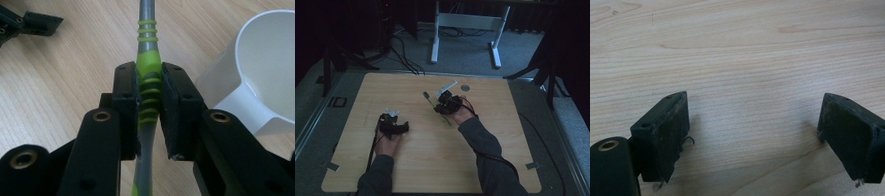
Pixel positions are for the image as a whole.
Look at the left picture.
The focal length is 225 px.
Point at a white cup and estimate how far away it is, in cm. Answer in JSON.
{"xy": [292, 76], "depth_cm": 17.5}
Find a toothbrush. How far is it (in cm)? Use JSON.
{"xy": [146, 26], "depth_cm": 10.0}
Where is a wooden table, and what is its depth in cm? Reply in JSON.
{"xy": [63, 84], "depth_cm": 22.4}
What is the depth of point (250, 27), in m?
0.147
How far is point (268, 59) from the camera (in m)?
0.182
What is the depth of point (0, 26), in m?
0.188
